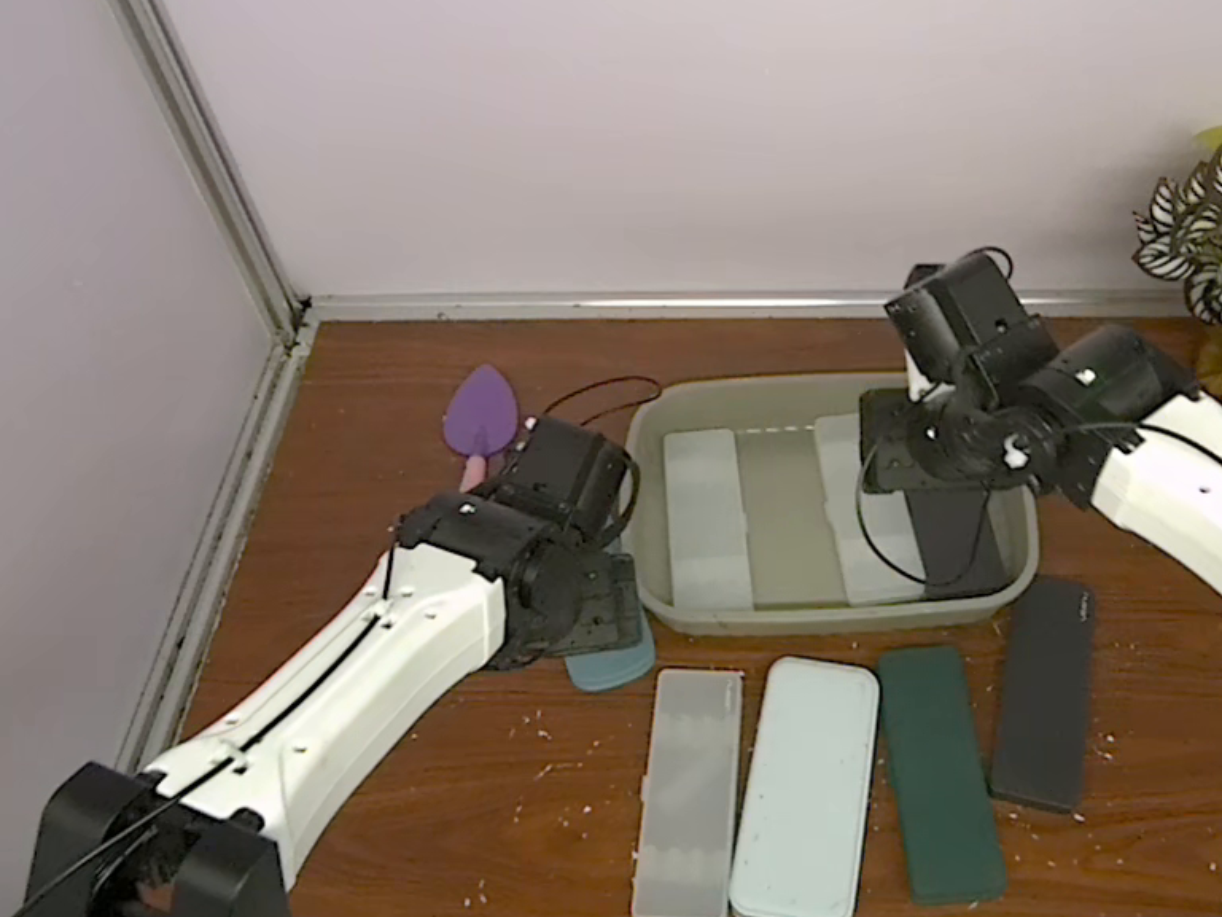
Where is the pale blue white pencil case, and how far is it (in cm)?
(813, 758), 88.8 cm
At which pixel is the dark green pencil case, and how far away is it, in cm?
(934, 737), 90.2 cm
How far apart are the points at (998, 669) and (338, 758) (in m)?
0.60
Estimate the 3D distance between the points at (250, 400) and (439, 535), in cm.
73.8
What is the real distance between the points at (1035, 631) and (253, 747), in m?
0.67
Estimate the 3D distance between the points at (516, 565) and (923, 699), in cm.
44.7
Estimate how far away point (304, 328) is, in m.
1.26
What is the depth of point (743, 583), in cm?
99.9
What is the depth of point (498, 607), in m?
0.59
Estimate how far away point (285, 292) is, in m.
1.25
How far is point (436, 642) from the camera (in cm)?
55.2
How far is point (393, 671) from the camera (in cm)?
52.7
